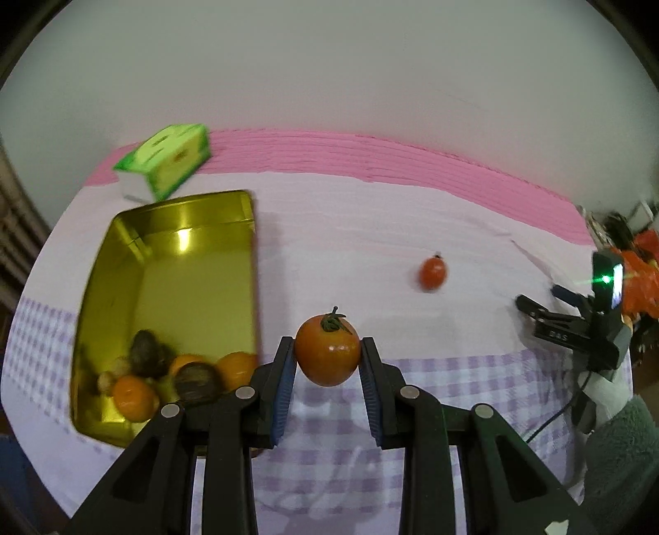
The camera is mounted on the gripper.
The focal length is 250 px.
Verify: the orange-red tomato at x=327, y=354 has smaller depth from the camera than the point at x=389, y=138. Yes
Verify: the green tissue pack at x=164, y=160 has smaller depth from the camera than the point at x=201, y=153. Yes
Verify: the point at x=333, y=298 has smaller depth from the camera than the point at x=390, y=111. Yes
Verify: the point at x=521, y=291 has smaller depth from the camera than the point at x=262, y=156. Yes
